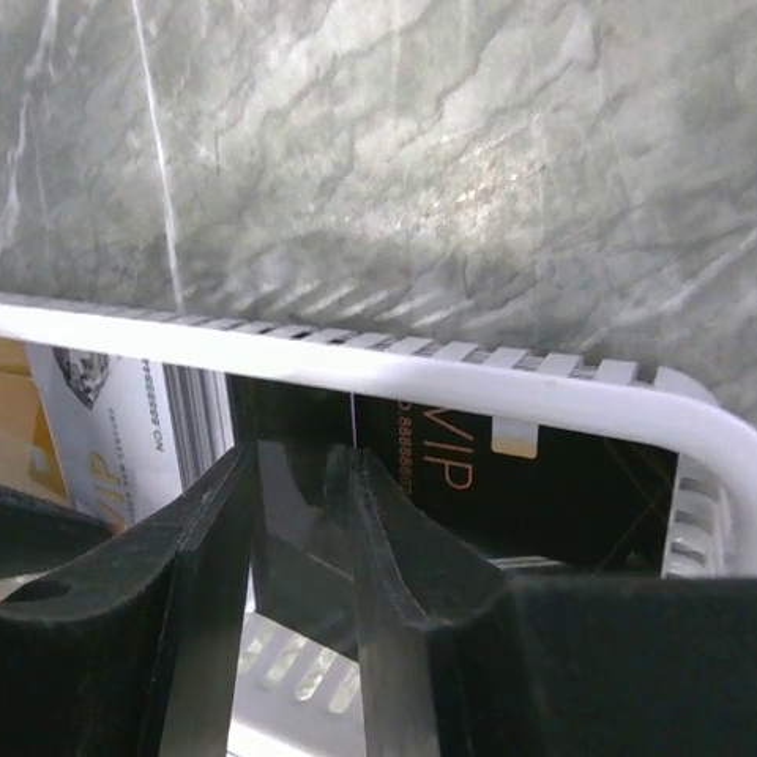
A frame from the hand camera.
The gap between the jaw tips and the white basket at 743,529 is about 85 millimeters.
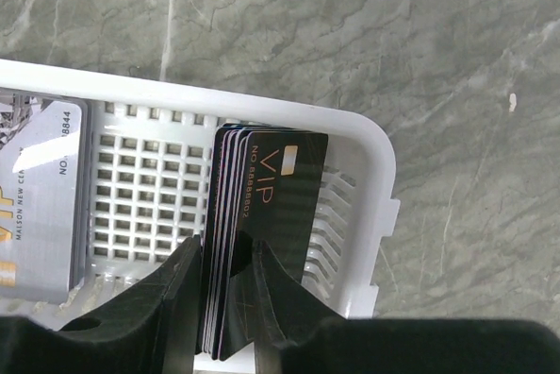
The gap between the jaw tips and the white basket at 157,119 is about 66 millimeters.
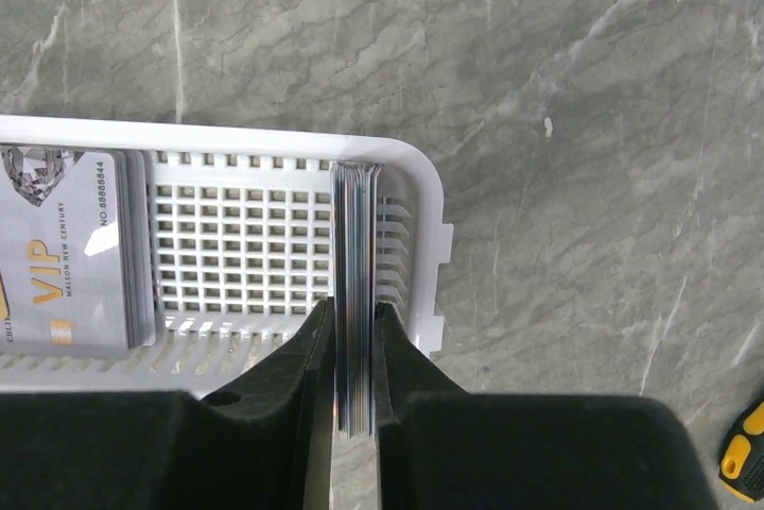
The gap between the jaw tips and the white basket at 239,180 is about 79 millimeters.
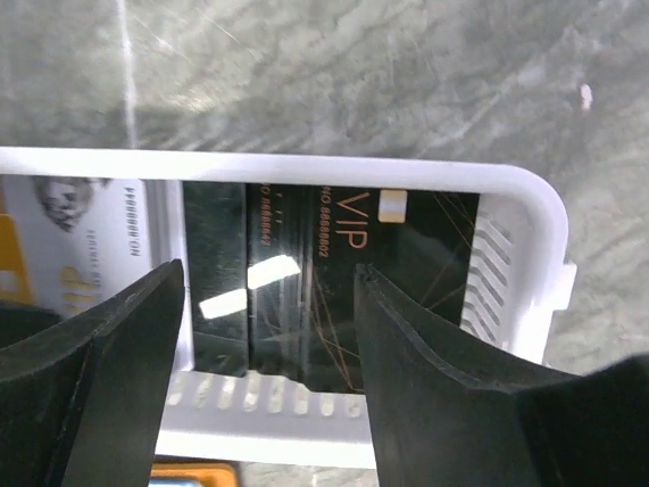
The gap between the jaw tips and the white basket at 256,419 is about 62 millimeters.
